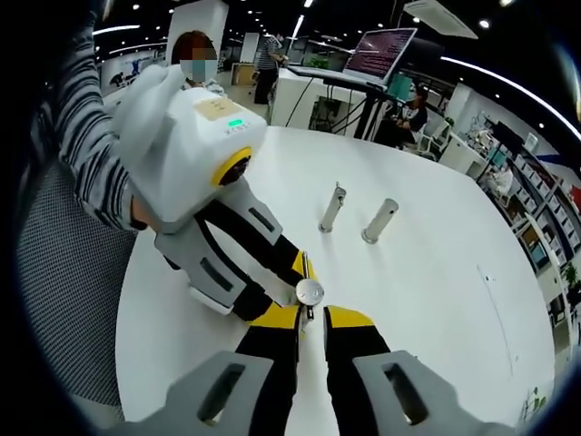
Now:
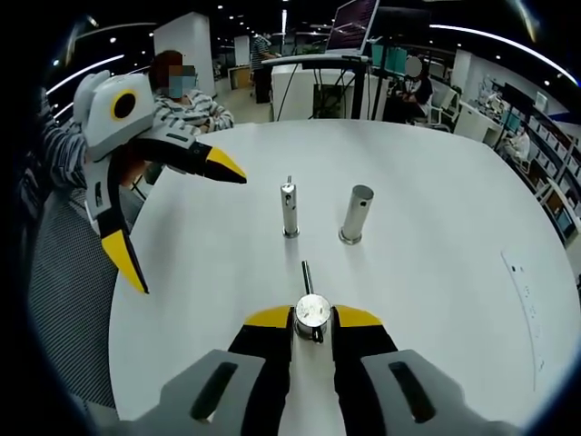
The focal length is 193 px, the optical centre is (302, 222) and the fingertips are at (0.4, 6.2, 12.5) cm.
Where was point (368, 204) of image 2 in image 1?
[393, 214]
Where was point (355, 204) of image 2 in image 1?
[384, 212]
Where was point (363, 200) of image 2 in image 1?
[392, 209]
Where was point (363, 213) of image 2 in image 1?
[387, 219]
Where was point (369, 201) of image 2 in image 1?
[395, 211]
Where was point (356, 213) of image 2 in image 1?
[381, 219]
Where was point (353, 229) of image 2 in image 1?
[375, 231]
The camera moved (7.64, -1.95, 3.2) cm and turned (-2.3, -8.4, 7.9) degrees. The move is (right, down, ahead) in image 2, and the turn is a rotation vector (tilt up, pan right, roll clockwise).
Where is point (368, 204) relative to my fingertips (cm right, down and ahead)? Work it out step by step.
Same point in image 1: (393, 214)
Lens distortion: too large to triangulate
Depth by eye ≈ 15.8 cm
Right of the camera ≈ 5.6 cm
Down from the camera ≈ -1.5 cm
From the fingertips = (right, down, depth) - fingertips = (5.6, -1.5, 15.8) - (0.4, 6.2, 12.5) = (5.2, -7.7, 3.3) cm
Between the fingers? no
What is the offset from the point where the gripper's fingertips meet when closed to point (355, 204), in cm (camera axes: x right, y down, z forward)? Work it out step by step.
Same point in image 1: (384, 212)
Lens distortion: too large to triangulate
Depth by eye ≈ 16.2 cm
Right of the camera ≈ 4.6 cm
Down from the camera ≈ -1.5 cm
From the fingertips = (right, down, depth) - fingertips = (4.6, -1.5, 16.2) - (0.4, 6.2, 12.5) = (4.2, -7.7, 3.7) cm
Between the fingers? no
